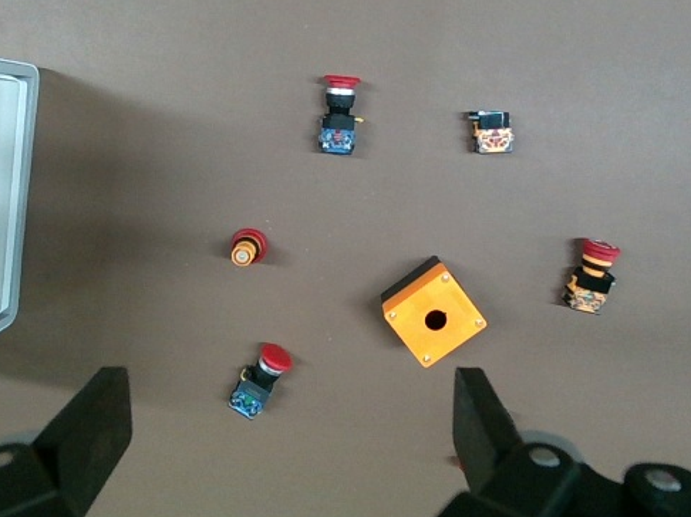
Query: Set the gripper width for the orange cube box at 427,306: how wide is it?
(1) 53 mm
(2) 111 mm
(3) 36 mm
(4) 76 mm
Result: (4) 76 mm
